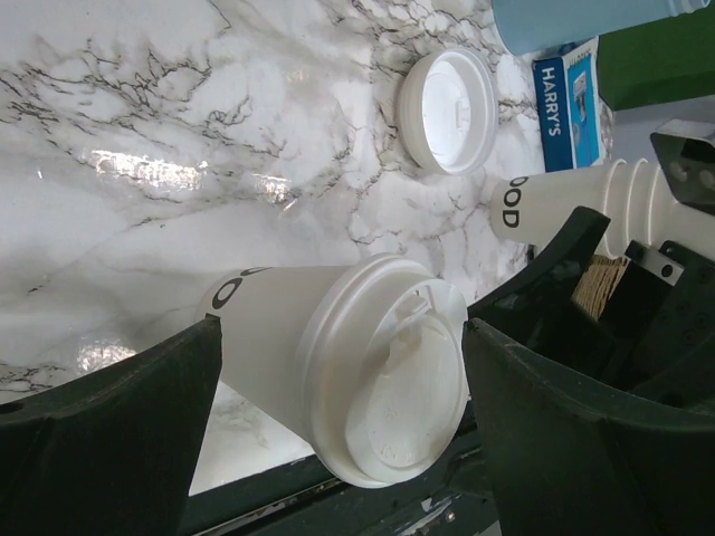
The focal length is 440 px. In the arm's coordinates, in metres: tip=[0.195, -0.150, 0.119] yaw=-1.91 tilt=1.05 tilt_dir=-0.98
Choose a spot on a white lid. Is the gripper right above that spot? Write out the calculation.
White lid: pixel (448, 106)
Where the gripper would land: (341, 328)
Error right in the image: about 0.191 m
Error up in the image: about 0.126 m
Image right, in the arm's axes = (cos(yaw), sin(yaw)) = (cos(-1.91), sin(-1.91)) = (-0.333, -0.943)
Image up, in the arm's axes = (-sin(yaw), cos(yaw)) = (0.943, -0.333)
Move = error right * image right + error up * image up = 0.191 * (-0.333, -0.943) + 0.126 * (0.943, -0.333) = (0.055, -0.222) m
Target = tip + move = (0.195, -0.150) + (0.055, -0.222) = (0.250, -0.372) m
Distance to move = sqrt(0.055^2 + (-0.222)^2) = 0.229 m
Lined up (within 0.02 m)? 0.229 >= 0.02, so no
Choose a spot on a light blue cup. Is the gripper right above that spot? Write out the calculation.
Light blue cup: pixel (532, 25)
Where the gripper would land: (341, 328)
Error right in the image: about 0.319 m
Error up in the image: about 0.223 m
Image right, in the arm's axes = (cos(yaw), sin(yaw)) = (cos(-1.91), sin(-1.91)) = (-0.333, -0.943)
Image up, in the arm's axes = (-sin(yaw), cos(yaw)) = (0.943, -0.333)
Move = error right * image right + error up * image up = 0.319 * (-0.333, -0.943) + 0.223 * (0.943, -0.333) = (0.104, -0.375) m
Target = tip + move = (0.195, -0.150) + (0.104, -0.375) = (0.299, -0.525) m
Distance to move = sqrt(0.104^2 + (-0.375)^2) = 0.389 m
Lined up (within 0.02 m)? 0.389 >= 0.02, so no
